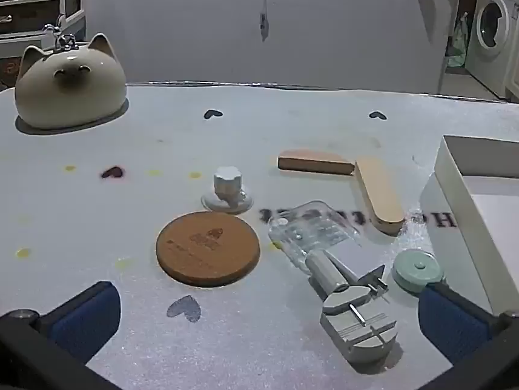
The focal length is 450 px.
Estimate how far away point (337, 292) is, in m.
0.37
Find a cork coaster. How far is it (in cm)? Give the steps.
Position in the image: (204, 248)
Endpoints: (156, 248), (259, 248)
Span in pixels = 259 − 156 = 103 px
Real span ≈ 9.7 cm
Depth = focal length × real span ÷ span in pixels = 450 × 9.7 ÷ 103 = 42.4 cm
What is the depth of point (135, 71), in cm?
134.7
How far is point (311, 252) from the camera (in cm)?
40.1
